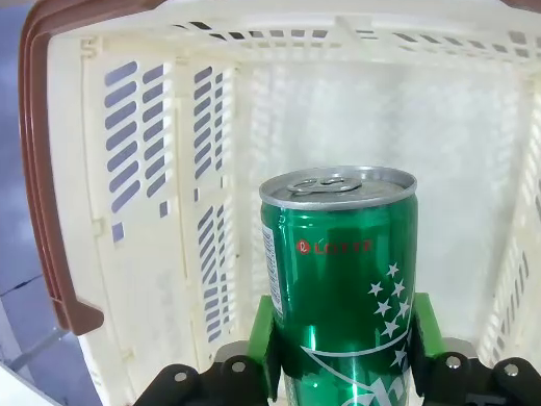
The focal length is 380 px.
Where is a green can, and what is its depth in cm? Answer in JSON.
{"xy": [340, 225], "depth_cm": 10.4}
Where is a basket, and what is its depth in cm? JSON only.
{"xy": [183, 81], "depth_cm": 22.1}
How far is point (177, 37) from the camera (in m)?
0.178
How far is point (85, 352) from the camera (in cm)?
16.3
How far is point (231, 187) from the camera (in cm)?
31.4
